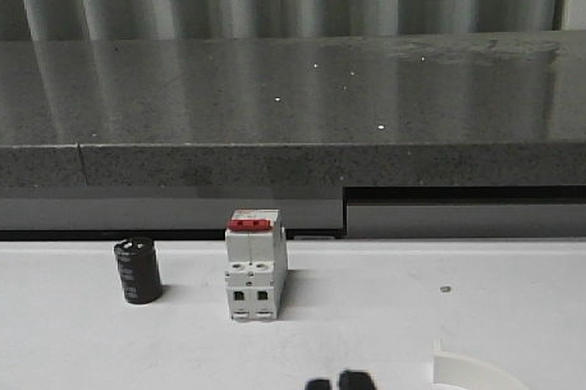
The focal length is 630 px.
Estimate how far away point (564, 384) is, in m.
0.399
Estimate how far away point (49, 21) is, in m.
1.061
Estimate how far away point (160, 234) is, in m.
0.606
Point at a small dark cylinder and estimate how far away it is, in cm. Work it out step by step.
Location: (136, 255)
Edges: (132, 239), (145, 302)
Span in the image = sqrt((145 - 132)^2 + (302 - 239)^2) = 64 px
Physical span: about 5.2 cm
Distance from the camera = focal length * physical span / span in the image = 630 * 5.2 / 64 = 51.2 cm
